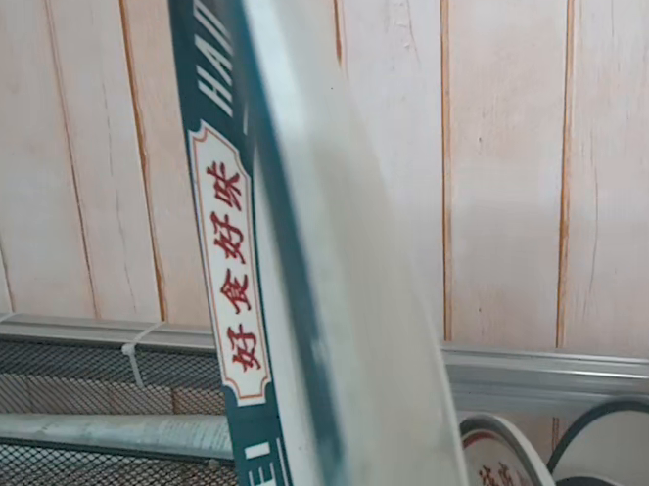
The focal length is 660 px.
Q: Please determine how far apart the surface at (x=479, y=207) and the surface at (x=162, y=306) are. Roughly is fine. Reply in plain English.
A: The estimated distance from the surface at (x=162, y=306) to the surface at (x=479, y=207) is 242 millimetres.
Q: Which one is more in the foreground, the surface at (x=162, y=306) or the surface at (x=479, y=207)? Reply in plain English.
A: Checking the surface at (x=162, y=306) against the surface at (x=479, y=207), the one with less depth is the surface at (x=479, y=207).
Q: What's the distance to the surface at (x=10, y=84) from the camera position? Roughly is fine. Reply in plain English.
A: In this image, the depth of the surface at (x=10, y=84) is roughly 515 millimetres.
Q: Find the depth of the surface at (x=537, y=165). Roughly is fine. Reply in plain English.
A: The scene depth at the surface at (x=537, y=165) is 394 millimetres.
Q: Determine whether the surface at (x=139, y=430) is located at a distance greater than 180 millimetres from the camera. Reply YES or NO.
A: YES
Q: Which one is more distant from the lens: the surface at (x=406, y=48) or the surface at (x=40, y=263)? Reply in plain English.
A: Between the surface at (x=406, y=48) and the surface at (x=40, y=263), the more distant from the lens is the surface at (x=40, y=263).
